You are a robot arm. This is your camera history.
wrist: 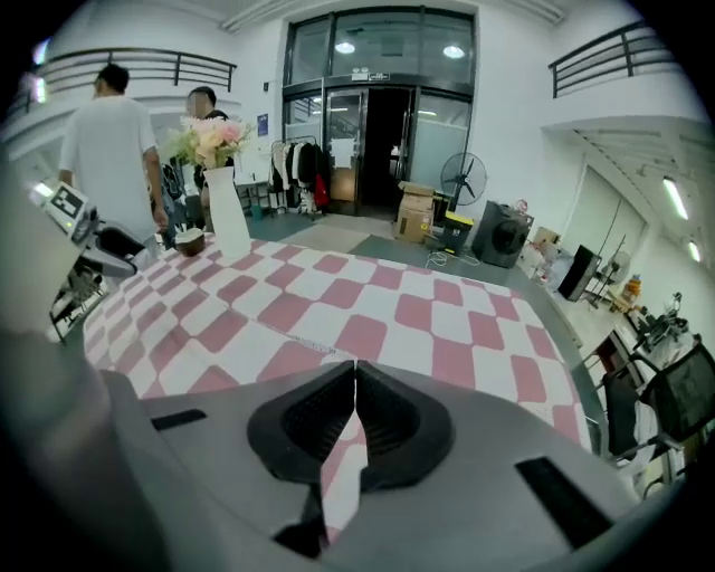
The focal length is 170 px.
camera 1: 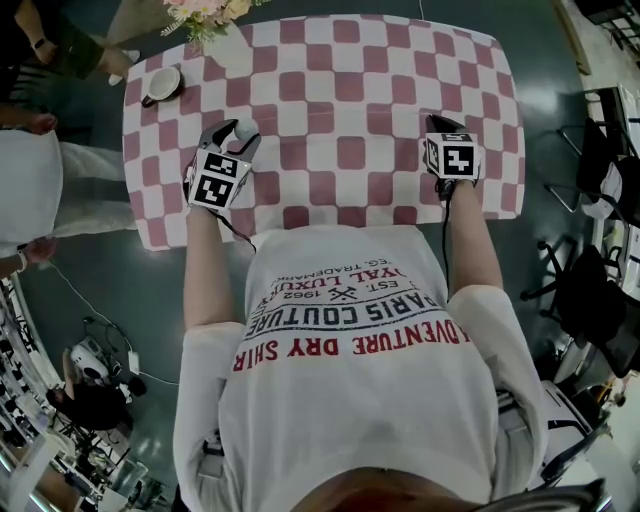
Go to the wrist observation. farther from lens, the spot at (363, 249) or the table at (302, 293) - The spot at (363, 249).
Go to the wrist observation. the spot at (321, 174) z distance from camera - 2.76m.
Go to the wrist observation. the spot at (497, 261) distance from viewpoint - 2.08m.
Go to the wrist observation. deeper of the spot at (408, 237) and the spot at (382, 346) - The spot at (408, 237).
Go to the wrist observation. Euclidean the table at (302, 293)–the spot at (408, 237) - 2.39m.
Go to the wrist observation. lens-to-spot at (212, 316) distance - 0.25m.
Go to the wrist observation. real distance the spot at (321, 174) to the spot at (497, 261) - 3.27m.
